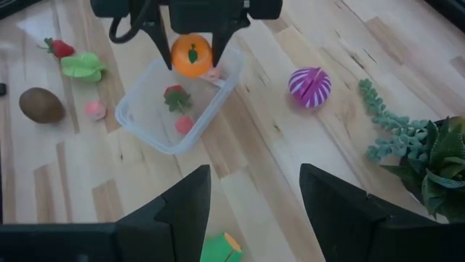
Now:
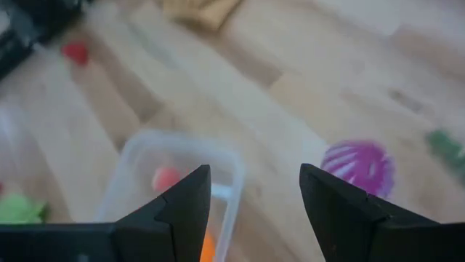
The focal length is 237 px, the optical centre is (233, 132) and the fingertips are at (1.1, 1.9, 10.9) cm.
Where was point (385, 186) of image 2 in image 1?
[321, 96]
